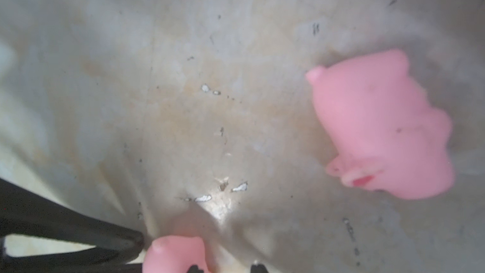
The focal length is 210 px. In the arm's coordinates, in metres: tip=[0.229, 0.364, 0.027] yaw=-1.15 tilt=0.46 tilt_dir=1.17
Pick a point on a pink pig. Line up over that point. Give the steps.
Pink pig: pixel (390, 133)
Going straight down, the gripper lands at: (247, 247)
Offset right in the image ≈ 0.048 m
Offset up in the image ≈ 0.058 m
Image right, in the arm's axes = (cos(yaw), sin(yaw)) = (cos(-1.15), sin(-1.15)) = (0.408, -0.913)
Image up, in the arm's axes = (-sin(yaw), cos(yaw)) = (0.913, 0.408)
Move = offset right * image right + offset up * image up = 0.048 * (0.408, -0.913) + 0.058 * (0.913, 0.408) = (0.073, -0.020) m
Goal = tip + move = (0.229, 0.364) + (0.073, -0.020) = (0.302, 0.344) m
Distance to move = sqrt(0.073^2 + (-0.020)^2) = 0.076 m
Lined up already (within 0.02 m)? 0.076 >= 0.02, so no
